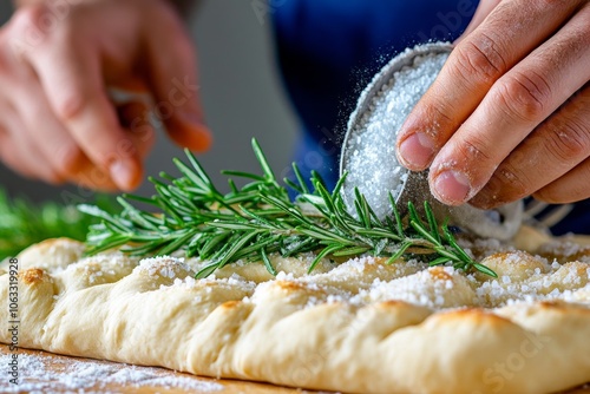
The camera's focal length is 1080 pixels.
### Check whether the width of the rosemary sprig at (267, 224) is under 1.9 centimeters. (Y/N)
N

### What is the real-world size of the rosemary sprig at (267, 224) at its longest?
15.0 centimeters

### Give me the depth of the rosemary sprig at (267, 224).
37.7 centimeters

